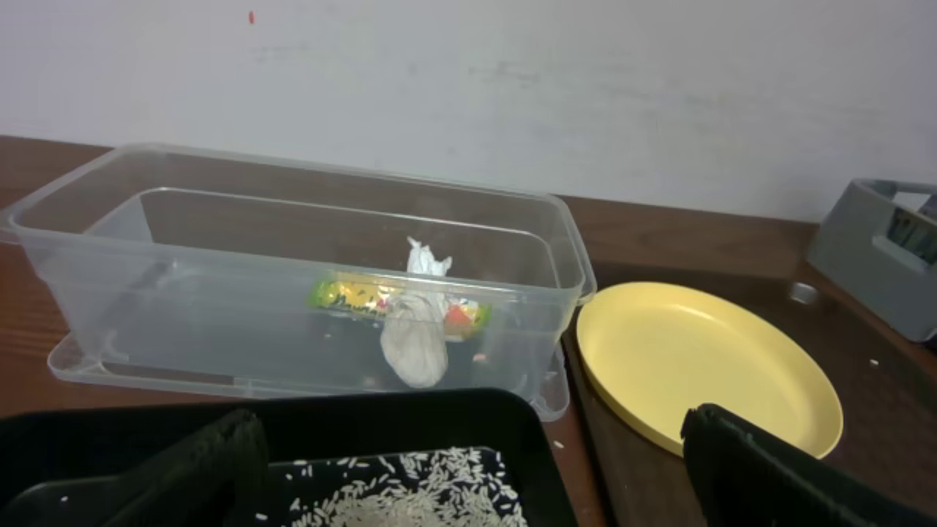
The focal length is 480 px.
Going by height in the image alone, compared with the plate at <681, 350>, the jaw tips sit lower.
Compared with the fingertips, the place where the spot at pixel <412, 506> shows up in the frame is lower.
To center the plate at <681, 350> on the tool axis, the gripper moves 16.8 centimetres right and 15.6 centimetres down.
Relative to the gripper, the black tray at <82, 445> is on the left.
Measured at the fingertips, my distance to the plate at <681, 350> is 33.1 centimetres.
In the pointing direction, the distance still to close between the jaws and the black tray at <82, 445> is 9.4 centimetres.
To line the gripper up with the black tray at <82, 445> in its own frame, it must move 10.6 centimetres down.
